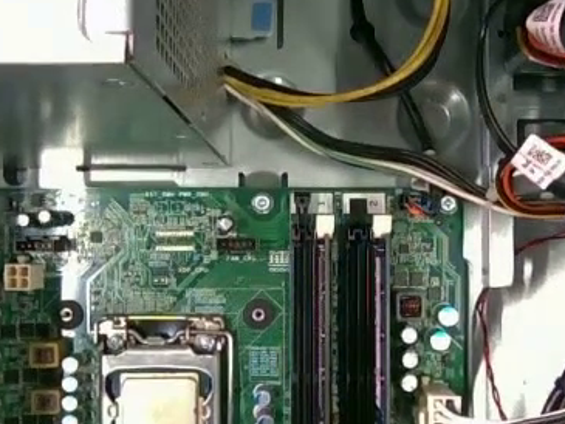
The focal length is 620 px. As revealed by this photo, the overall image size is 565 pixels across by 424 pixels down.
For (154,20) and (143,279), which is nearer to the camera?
(154,20)

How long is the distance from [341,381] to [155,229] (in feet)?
0.31

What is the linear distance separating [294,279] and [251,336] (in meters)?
0.03

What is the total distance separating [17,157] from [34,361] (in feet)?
0.26

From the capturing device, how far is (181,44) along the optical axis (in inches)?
5.83

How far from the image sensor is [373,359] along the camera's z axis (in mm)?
227

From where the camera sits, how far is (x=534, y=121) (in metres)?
0.25

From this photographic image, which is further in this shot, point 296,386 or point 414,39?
point 414,39

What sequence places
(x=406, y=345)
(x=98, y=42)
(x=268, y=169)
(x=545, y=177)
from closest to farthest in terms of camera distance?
(x=98, y=42) < (x=545, y=177) < (x=406, y=345) < (x=268, y=169)

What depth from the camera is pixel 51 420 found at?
0.787 feet

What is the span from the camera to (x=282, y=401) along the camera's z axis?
0.24 m

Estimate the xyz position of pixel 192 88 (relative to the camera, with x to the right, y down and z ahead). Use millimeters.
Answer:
(-24, -32, 164)

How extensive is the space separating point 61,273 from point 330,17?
150 millimetres

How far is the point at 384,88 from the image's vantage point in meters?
0.20

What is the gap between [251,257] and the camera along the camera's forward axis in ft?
0.79

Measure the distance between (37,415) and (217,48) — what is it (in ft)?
0.52

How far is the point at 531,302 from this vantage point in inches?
9.97

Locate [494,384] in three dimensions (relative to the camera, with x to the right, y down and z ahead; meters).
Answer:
(0.081, 0.066, 0.230)

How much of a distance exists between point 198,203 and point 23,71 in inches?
5.44

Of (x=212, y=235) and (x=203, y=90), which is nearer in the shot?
(x=203, y=90)

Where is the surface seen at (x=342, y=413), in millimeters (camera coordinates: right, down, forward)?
(23, 78, 233)

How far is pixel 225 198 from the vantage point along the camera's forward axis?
24.2cm

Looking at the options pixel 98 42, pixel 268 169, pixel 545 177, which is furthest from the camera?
pixel 268 169
